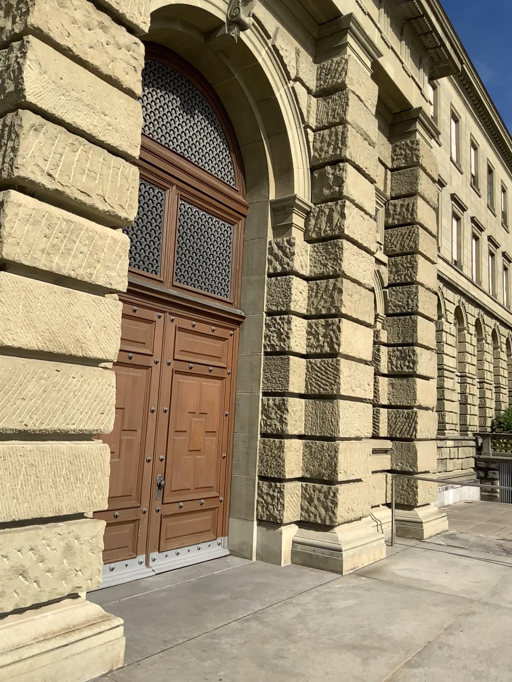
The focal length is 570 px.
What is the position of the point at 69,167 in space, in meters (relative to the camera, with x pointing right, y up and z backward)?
(-1.22, 1.09, -3.72)

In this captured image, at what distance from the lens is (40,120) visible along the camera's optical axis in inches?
141

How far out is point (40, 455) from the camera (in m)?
3.51

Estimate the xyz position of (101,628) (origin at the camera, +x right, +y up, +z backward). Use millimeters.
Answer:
(-990, -1903, -3660)

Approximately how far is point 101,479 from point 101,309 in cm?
117

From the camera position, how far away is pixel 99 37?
4.05 meters

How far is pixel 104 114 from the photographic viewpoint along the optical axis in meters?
3.98

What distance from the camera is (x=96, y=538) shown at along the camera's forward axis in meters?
3.79

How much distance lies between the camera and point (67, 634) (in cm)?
351

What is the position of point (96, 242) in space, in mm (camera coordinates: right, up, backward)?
(-1091, 627, -3900)

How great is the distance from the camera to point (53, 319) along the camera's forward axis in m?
3.62

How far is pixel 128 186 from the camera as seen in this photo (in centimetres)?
407

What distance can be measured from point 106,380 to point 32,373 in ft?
1.92

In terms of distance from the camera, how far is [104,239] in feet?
12.9
